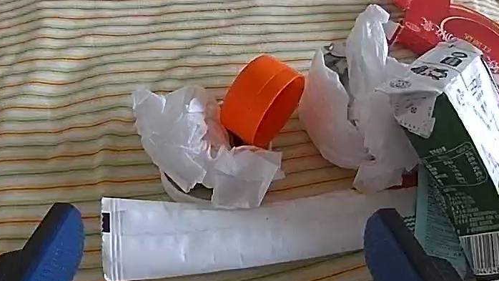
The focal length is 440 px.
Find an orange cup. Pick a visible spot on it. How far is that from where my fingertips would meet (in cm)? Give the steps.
Where the fingertips would meet: at (218, 211), depth ≈ 13.1 cm
Orange cup: at (263, 94), depth ≈ 21.0 cm
Forward = object depth - fingertip depth = 21.0 - 13.1 = 7.9 cm
Right of the fingertips ≈ 2.1 cm
Down from the fingertips ≈ -3.5 cm
Straight-line distance = sqrt(forward^2 + right^2 + down^2) = sqrt(7.9^2 + 2.1^2 + (-3.5)^2) = 8.9 cm
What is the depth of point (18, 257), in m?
0.08
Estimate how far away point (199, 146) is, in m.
0.21
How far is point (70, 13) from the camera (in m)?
0.30
